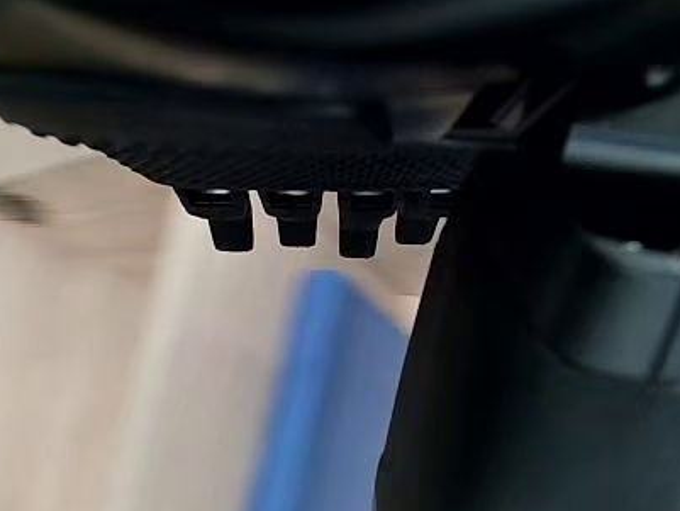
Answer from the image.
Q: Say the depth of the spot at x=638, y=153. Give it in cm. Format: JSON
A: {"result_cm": 5}
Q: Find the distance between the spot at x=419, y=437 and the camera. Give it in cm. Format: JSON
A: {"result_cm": 6}
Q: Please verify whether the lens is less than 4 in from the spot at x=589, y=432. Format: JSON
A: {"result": true}
